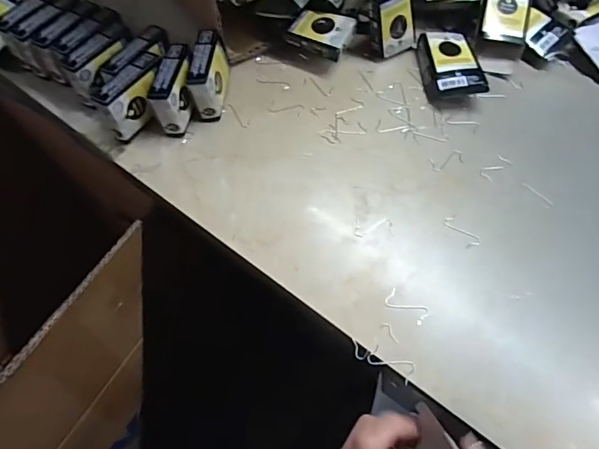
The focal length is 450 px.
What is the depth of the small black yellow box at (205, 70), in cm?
45.1
